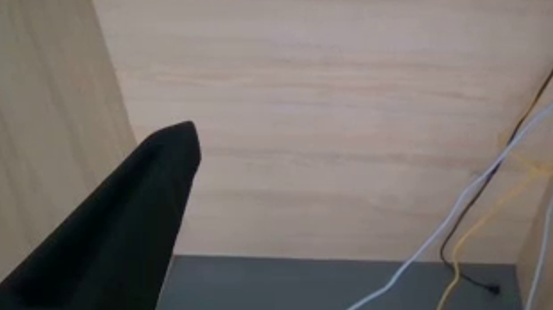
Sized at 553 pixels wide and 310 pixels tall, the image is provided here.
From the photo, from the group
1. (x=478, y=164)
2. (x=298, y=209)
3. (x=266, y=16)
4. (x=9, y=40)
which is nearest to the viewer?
(x=9, y=40)

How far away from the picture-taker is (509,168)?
1003 millimetres

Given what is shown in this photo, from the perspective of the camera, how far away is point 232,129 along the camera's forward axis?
1.04 metres

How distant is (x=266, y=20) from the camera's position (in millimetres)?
881

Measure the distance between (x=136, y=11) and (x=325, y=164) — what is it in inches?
15.55

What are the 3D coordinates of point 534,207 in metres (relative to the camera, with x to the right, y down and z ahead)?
(0.485, 0.101, 1.068)

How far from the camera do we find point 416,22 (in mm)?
844

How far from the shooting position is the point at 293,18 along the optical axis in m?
0.87

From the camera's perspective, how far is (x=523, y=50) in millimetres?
843

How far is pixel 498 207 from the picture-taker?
1.08 m

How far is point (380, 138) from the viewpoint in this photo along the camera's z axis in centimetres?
100.5

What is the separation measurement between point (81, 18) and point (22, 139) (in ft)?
0.71

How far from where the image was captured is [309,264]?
4.093 feet

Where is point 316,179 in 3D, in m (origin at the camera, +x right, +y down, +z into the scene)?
(0.074, 0.046, 1.094)

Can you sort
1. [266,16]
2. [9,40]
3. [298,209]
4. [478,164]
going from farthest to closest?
[298,209], [478,164], [266,16], [9,40]

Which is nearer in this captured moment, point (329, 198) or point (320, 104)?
point (320, 104)

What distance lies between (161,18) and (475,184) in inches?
23.54

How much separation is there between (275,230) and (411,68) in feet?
1.54

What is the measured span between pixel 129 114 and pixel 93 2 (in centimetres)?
20.6

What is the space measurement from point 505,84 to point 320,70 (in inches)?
11.41

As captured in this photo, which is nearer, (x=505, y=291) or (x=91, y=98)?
(x=91, y=98)

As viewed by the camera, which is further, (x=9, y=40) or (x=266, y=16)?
(x=266, y=16)

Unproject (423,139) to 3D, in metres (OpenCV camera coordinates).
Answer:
(0.249, -0.025, 0.991)
